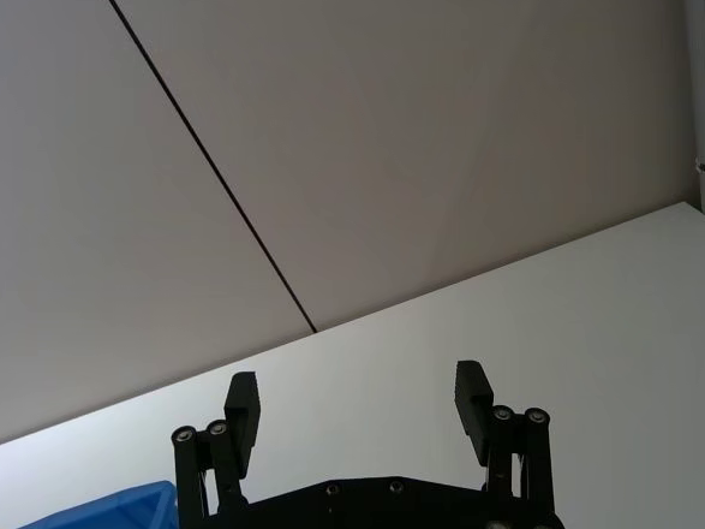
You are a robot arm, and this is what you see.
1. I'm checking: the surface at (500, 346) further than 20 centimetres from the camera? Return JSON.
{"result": true}
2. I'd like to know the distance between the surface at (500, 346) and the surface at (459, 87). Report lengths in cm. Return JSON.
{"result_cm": 24.0}
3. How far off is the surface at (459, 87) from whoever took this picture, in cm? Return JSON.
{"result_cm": 43.2}
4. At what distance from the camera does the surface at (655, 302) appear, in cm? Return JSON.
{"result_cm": 40.2}
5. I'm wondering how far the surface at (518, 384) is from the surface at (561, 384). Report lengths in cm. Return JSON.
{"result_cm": 3.3}
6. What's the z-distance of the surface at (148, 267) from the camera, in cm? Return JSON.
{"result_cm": 53.3}
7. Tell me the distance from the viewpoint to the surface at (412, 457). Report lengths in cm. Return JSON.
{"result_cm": 38.0}
